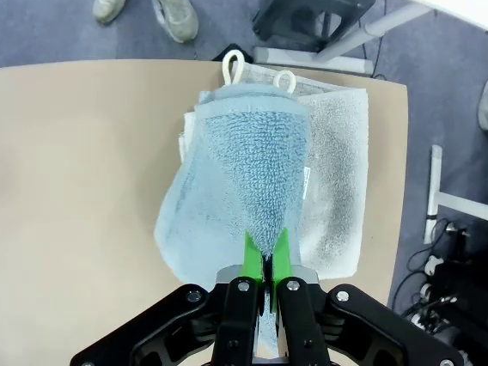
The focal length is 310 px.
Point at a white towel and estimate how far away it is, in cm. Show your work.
Location: (331, 233)
Endpoints: (330, 85), (338, 278)
Apparent size = sqrt((338 - 330)^2 + (278 - 85)^2) = 193 px
Actual size: about 20.2 cm
Distance from the camera = focal length * actual size / apparent size = 310 * 20.2 / 193 = 32.4 cm
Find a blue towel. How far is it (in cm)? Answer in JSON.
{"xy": [237, 185], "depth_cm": 13.5}
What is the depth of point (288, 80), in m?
0.305
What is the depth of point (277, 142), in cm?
13.2
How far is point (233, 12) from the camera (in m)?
1.141
